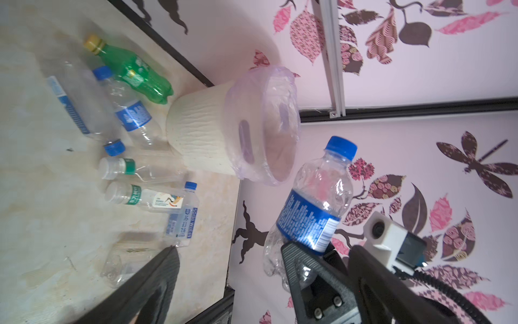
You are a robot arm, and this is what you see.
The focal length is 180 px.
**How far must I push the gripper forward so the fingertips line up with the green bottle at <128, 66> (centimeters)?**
Close to 33.4 centimeters.

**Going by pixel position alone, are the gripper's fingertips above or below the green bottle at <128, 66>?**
In the image, the gripper's fingertips are below the green bottle at <128, 66>.

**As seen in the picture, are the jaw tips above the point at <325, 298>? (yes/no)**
Yes.

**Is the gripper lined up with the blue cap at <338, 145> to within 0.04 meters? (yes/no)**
No

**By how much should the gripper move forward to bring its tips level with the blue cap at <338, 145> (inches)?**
The blue cap at <338, 145> is 4.3 inches ahead.

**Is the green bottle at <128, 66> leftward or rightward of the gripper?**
Left for the green bottle at <128, 66>.

